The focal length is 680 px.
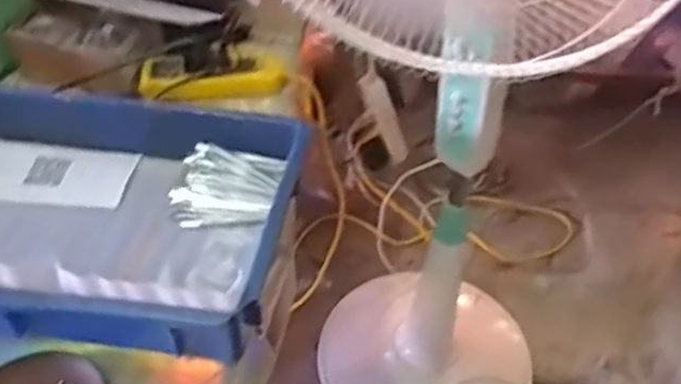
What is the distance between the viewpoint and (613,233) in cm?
151.9

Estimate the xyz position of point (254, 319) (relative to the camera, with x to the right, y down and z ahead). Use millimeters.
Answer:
(-78, 116, 607)

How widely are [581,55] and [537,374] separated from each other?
78.7cm

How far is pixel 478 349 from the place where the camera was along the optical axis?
119.5 cm

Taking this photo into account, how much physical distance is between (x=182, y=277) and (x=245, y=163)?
0.512ft

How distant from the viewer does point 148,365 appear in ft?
1.926

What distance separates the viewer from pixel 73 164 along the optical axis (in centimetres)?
78.4

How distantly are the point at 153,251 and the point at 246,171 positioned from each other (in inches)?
5.30

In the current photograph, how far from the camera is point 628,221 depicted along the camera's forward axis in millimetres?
1497

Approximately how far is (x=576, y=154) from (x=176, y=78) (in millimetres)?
1105

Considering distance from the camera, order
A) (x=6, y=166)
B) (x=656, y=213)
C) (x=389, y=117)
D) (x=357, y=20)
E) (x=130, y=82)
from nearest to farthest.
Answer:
1. (x=357, y=20)
2. (x=6, y=166)
3. (x=130, y=82)
4. (x=389, y=117)
5. (x=656, y=213)

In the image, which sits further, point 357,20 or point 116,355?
point 357,20

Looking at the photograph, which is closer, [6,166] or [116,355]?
[116,355]

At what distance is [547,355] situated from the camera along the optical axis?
4.028 ft

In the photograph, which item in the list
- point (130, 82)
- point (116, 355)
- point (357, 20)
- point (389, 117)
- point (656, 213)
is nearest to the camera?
point (116, 355)

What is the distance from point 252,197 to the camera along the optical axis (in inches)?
28.97

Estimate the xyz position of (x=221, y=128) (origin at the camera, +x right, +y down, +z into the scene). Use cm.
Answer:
(-13.2, -6.9, 75.4)

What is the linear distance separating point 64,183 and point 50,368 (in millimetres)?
257

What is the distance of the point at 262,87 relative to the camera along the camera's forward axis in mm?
893

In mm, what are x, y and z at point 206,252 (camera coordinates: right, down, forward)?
(-137, 62, 684)

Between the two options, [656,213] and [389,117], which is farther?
[656,213]

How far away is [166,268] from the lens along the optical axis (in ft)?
2.190

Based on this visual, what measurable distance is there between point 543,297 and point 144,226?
0.897 m
